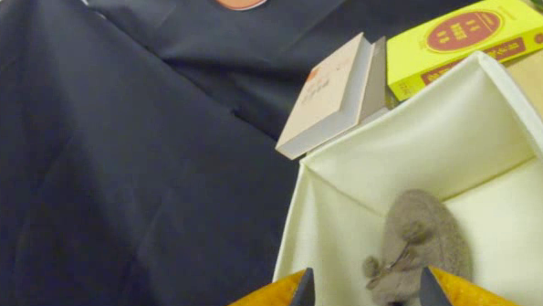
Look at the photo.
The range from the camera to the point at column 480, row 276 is 18.1 centimeters.
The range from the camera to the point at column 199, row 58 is 89.4 centimeters.
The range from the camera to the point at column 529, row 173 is 19.3 centimeters.
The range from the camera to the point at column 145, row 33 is 89.2 centimeters.
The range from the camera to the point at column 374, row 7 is 62.0 centimeters.
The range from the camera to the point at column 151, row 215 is 80.6 centimeters.
